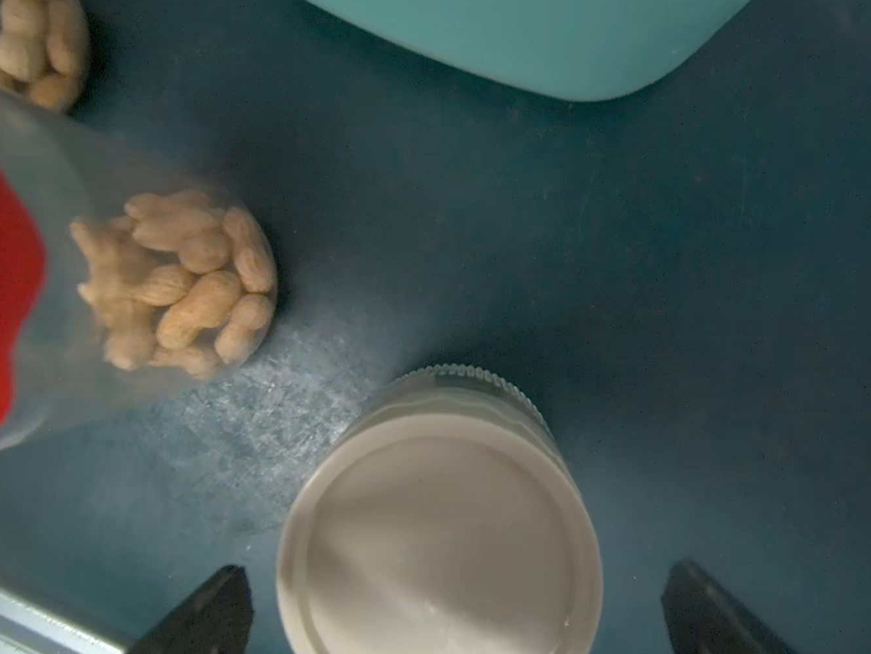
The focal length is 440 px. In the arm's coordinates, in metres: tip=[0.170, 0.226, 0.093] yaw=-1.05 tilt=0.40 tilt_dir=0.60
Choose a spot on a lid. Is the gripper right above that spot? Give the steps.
Lid: at (441, 589)
Where the gripper would land: (458, 568)
Error right in the image: about -0.004 m
Error up in the image: about -0.005 m
Image right, in the arm's axes = (cos(yaw), sin(yaw)) = (cos(-1.05), sin(-1.05)) = (0.498, -0.867)
Image up, in the arm's axes = (-sin(yaw), cos(yaw)) = (0.867, 0.498)
Move = error right * image right + error up * image up = -0.004 * (0.498, -0.867) + (-0.005) * (0.867, 0.498) = (-0.006, 0.001) m
New position = tip + move = (0.170, 0.226) + (-0.006, 0.001) = (0.164, 0.227) m
Length of the move = sqrt((-0.006)^2 + 0.001^2) = 0.006 m
Lined up (within 0.02 m)? 0.006 < 0.02, so yes
